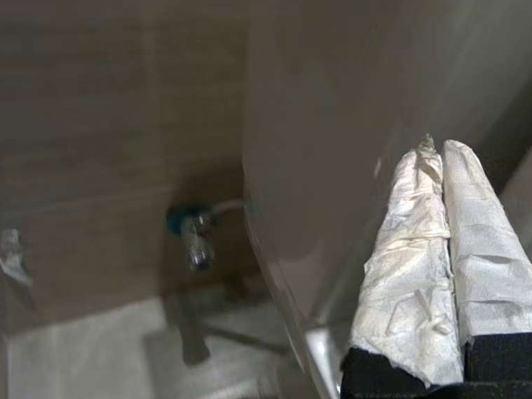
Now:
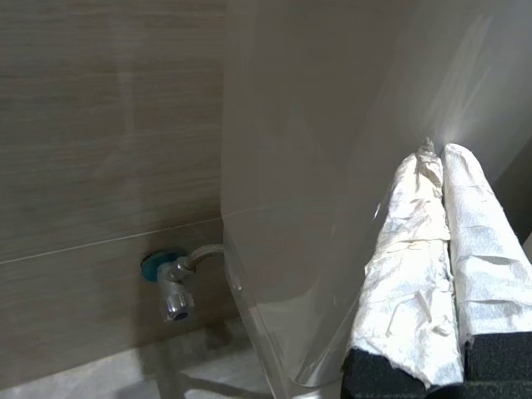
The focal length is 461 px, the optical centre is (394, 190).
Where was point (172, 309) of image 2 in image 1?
[195, 260]
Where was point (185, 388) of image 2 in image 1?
[205, 335]
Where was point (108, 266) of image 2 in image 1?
[135, 217]
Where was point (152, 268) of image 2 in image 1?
[176, 221]
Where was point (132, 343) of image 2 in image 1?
[157, 291]
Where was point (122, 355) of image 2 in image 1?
[148, 302]
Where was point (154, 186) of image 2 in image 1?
[178, 142]
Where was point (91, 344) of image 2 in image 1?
[119, 290]
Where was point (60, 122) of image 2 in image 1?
[93, 78]
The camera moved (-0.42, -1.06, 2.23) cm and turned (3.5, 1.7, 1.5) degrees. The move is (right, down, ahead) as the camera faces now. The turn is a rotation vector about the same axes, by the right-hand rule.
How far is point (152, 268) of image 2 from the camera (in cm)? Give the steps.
Match in image 1: (176, 221)
Lens distortion: small
Corrected for the turn = (176, 221) rotated by (-3.5, -1.7, -1.5) degrees = (159, 256)
Shift in y = 256 − 268 = -12 px
Pixels from centre = 256 − 190 = 66 px
Depth = (focal length × move down − pixels from centre × move ahead) ÷ shift = (461 × (-1.06) − 66 × 2.23) ÷ (-12) = (-488.66 − 147.18) ÷ (-12) = -635.84 ÷ (-12) = 53.0 cm
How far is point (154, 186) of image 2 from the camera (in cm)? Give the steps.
Match in image 1: (178, 142)
Lens distortion: small
Corrected for the turn = (178, 142) rotated by (-3.5, -1.7, -1.5) degrees = (161, 176)
Shift in y = 176 − 186 = -10 px
Pixels from centre = 176 − 190 = -14 px
Depth = (focal length × move down − pixels from centre × move ahead) ÷ shift = (461 × (-1.06) − (-14) × 2.23) ÷ (-10) = (-488.66 − (-31.22)) ÷ (-10) = -457.44 ÷ (-10) = 45.7 cm
